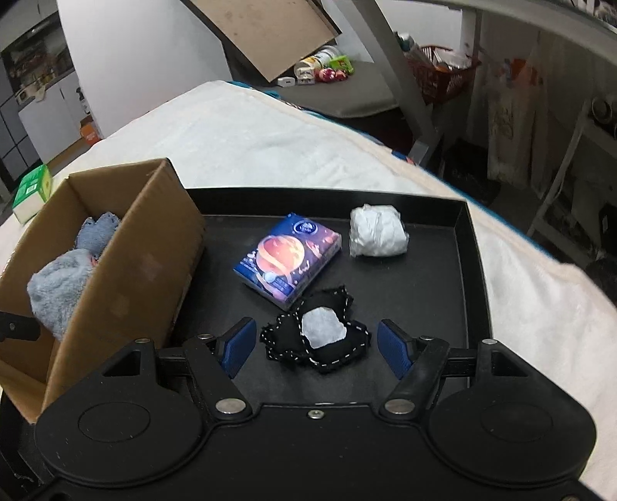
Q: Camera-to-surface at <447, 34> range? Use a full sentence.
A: In camera coordinates, the surface at <447, 34> has a depth of 0.509 metres.
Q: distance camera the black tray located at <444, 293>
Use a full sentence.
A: The distance from the camera to the black tray located at <444, 293> is 0.202 metres.
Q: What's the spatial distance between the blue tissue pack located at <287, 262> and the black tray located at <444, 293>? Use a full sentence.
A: In the real scene, the blue tissue pack located at <287, 262> and the black tray located at <444, 293> are separated by 0.119 metres, point to point.
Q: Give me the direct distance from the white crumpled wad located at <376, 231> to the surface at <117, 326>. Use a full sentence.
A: The distance of the white crumpled wad located at <376, 231> from the surface at <117, 326> is about 0.187 metres.
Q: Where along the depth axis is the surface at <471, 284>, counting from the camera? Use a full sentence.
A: Seen from the camera, the surface at <471, 284> lies at a depth of 0.189 metres.
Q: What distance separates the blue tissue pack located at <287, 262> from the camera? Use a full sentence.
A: The picture puts the blue tissue pack located at <287, 262> at a depth of 0.206 metres.
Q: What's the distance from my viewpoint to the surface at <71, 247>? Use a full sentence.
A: The depth of the surface at <71, 247> is 0.214 metres.
